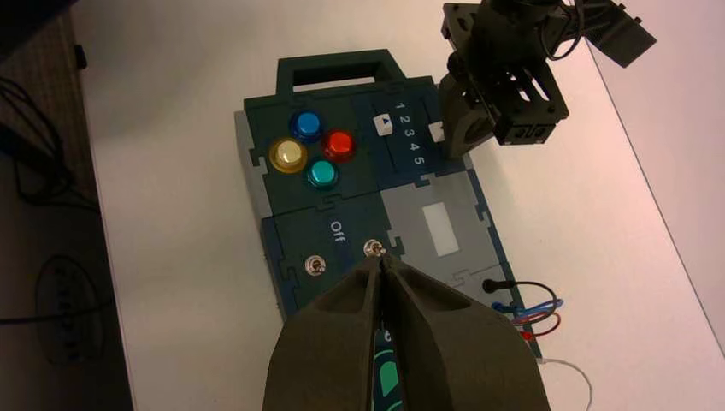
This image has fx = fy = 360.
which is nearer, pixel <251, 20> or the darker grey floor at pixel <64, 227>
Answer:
Pixel <251, 20>
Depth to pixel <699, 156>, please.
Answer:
50.8 cm
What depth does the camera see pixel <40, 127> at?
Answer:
56.4 cm
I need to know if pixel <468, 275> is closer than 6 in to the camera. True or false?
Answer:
False
